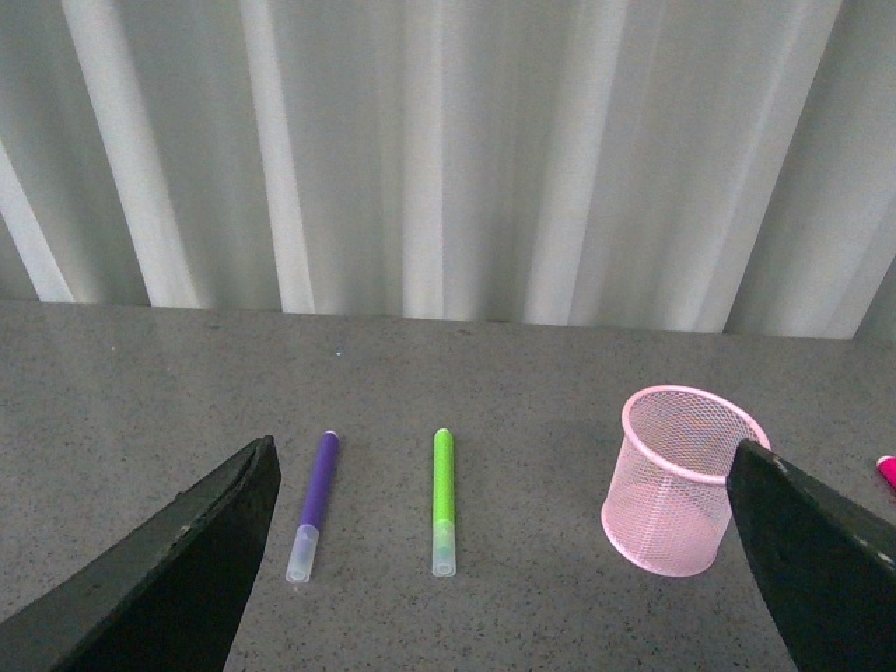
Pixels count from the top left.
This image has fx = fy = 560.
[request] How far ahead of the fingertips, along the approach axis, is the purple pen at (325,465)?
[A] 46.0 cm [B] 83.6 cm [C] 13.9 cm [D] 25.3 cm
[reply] [D]
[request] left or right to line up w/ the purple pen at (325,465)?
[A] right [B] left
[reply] [B]
